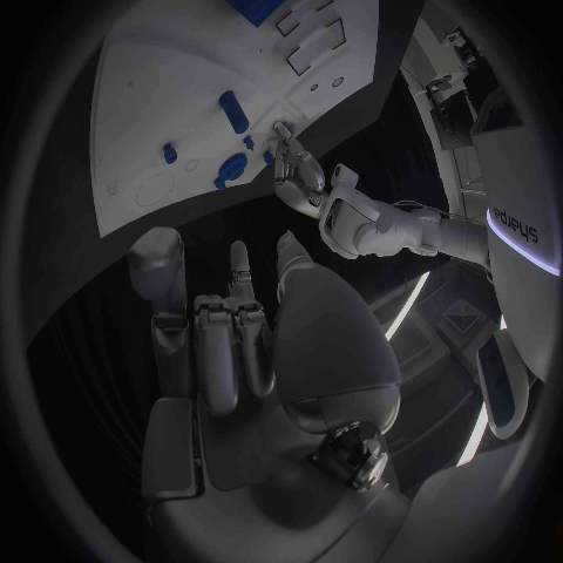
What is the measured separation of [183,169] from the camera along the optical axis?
18.7cm

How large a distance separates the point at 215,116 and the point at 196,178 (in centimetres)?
12.9

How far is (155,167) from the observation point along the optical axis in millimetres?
139

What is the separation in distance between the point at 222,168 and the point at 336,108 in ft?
0.928

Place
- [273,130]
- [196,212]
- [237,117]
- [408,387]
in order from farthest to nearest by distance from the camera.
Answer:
[408,387] → [196,212] → [273,130] → [237,117]

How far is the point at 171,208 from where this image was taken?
0.262 m

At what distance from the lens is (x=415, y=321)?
5.535 feet

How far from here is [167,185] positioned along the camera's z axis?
187mm

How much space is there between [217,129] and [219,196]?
0.841 ft

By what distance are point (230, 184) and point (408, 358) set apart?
96.07 inches

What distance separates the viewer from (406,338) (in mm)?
1698

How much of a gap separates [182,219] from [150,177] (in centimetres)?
21.0

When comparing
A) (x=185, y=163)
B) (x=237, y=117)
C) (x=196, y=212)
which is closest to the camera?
(x=237, y=117)

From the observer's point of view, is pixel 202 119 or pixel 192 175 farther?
pixel 192 175

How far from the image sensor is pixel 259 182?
0.496 meters

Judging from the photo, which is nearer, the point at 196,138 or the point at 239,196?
the point at 196,138

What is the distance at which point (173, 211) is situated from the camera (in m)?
0.275

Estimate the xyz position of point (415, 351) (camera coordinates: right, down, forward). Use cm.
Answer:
(185.0, 76.2, 155.6)

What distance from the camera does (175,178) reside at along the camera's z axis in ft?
0.623

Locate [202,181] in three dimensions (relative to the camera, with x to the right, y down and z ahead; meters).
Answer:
(-0.140, -0.148, 0.253)

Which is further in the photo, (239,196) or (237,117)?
(239,196)

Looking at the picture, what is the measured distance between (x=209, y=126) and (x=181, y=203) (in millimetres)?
187

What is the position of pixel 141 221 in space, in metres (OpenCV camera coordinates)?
(-0.239, -0.083, 0.208)
